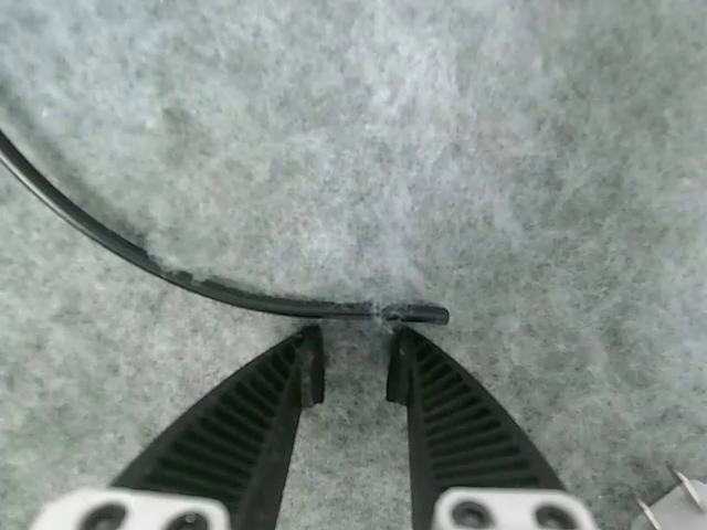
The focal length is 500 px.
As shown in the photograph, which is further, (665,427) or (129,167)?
(665,427)

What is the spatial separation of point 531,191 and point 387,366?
5.7 cm

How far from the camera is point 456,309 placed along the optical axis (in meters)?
0.131

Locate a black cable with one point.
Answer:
(414, 315)

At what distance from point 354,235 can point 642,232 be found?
7.2cm

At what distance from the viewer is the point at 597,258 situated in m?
0.128

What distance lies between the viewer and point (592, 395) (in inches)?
5.52

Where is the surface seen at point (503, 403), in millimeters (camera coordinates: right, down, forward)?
(43, 40, 138)

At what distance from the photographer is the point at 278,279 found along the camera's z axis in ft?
0.407

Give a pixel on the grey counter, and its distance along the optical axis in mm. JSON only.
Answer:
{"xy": [498, 133], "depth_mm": 118}

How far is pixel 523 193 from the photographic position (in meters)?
0.122

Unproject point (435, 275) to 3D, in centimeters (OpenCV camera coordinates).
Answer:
(2.3, 0.4, 12.8)

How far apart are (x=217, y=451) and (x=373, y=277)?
0.057 m

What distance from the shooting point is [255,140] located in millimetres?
116

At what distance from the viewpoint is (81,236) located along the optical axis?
116 millimetres

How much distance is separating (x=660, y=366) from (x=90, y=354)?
150 millimetres

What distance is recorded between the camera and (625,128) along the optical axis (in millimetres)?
119

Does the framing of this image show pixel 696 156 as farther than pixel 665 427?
No
